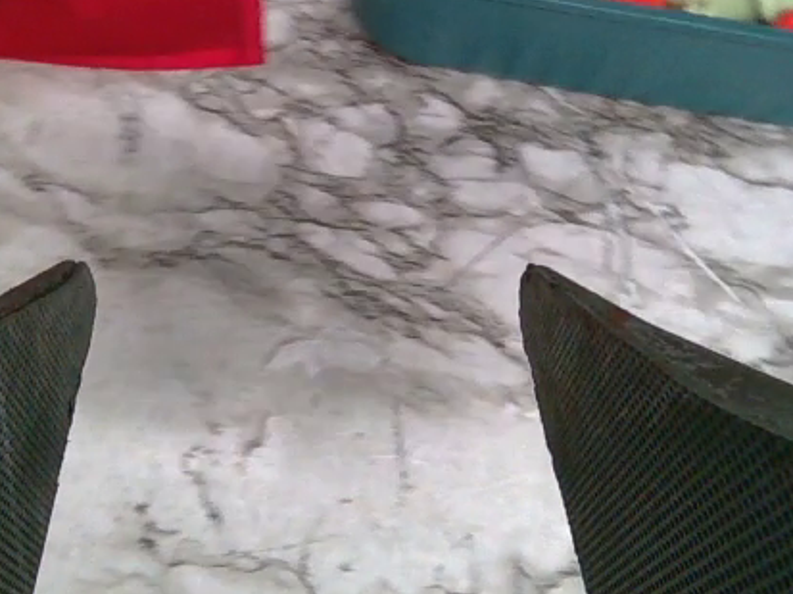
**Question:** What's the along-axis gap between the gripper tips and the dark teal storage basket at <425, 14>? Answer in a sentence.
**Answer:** To be level with the dark teal storage basket at <425, 14>, the gripper must still advance 14.5 centimeters.

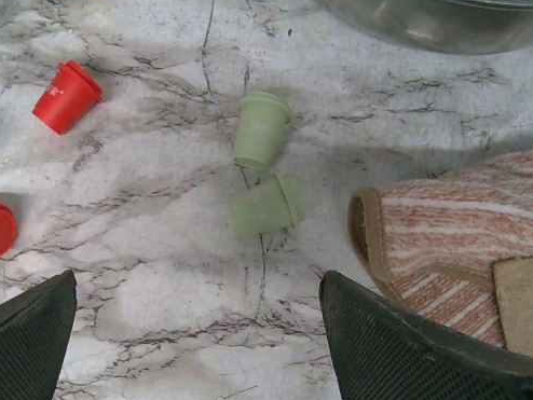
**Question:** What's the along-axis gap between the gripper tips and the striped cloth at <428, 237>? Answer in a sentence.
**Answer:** To be level with the striped cloth at <428, 237>, the gripper must still advance 5.1 centimeters.

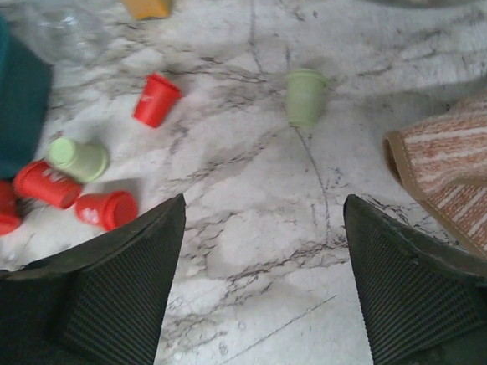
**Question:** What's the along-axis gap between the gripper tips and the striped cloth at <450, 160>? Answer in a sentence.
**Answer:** To be level with the striped cloth at <450, 160>, the gripper must still advance 5.2 centimeters.

